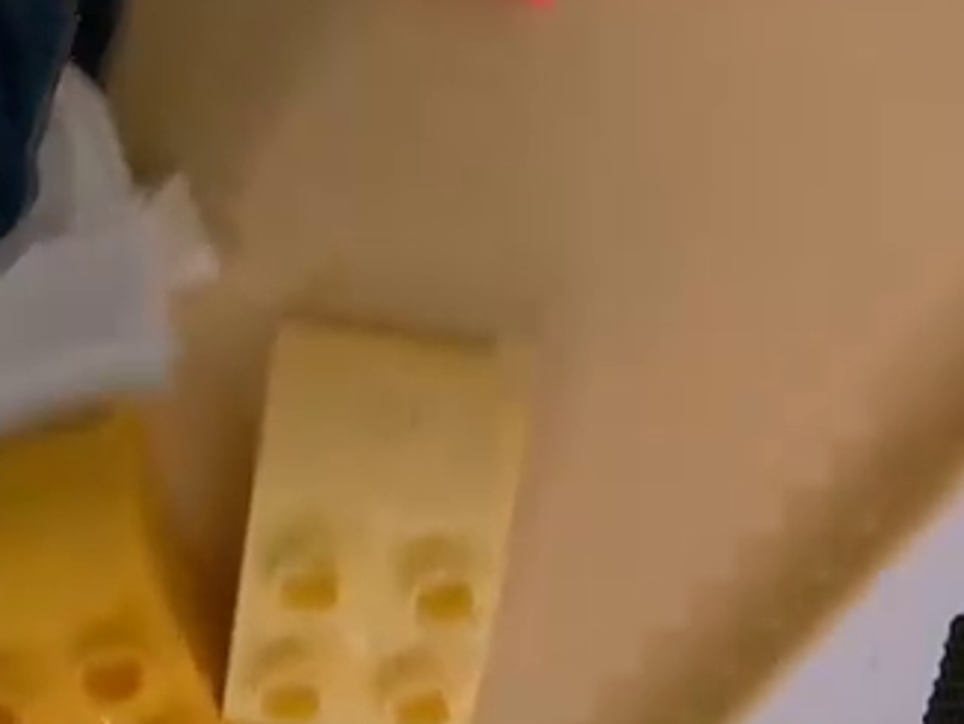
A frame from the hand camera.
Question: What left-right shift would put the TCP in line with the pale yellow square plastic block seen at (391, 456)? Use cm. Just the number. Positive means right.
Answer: 0.1

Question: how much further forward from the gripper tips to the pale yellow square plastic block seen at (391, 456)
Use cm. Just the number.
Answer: 4.5

